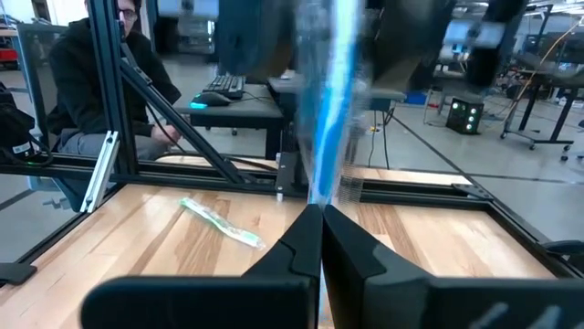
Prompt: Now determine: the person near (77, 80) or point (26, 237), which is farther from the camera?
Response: Point (26, 237).

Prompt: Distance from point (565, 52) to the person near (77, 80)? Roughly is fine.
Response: Approx. 534 cm.

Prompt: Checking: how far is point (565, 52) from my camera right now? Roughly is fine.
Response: Approx. 387 cm.

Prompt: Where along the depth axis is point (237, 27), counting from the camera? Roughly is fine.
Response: Approx. 14 cm.

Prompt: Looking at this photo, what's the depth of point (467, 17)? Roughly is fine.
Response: Approx. 15 cm.

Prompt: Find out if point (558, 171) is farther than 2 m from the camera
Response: Yes.

